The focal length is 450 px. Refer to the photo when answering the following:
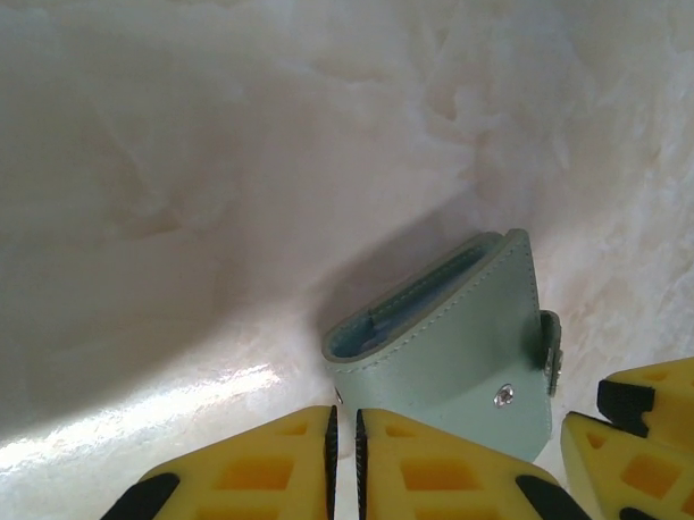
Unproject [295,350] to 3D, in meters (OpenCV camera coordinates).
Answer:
(-0.014, 0.025, 0.121)

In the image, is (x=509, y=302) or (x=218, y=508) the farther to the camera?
(x=509, y=302)

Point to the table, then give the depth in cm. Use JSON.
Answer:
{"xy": [159, 217], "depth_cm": 9.2}

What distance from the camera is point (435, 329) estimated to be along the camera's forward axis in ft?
0.40

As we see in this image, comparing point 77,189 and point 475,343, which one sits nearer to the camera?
point 77,189

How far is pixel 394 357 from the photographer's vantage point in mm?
114

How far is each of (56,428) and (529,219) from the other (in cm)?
16.1

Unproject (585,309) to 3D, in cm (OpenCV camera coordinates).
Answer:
(11.8, 2.5, 22.0)

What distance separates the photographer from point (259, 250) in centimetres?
10.7

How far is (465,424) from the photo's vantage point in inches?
5.57

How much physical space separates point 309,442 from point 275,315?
0.05 meters

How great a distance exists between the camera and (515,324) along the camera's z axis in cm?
14.3

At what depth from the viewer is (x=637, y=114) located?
0.20m

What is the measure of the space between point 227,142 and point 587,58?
14.4 centimetres

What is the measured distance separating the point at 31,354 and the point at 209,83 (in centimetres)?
6.4

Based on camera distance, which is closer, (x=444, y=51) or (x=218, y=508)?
(x=218, y=508)

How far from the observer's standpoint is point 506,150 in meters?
0.15

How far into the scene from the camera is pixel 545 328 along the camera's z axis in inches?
6.25
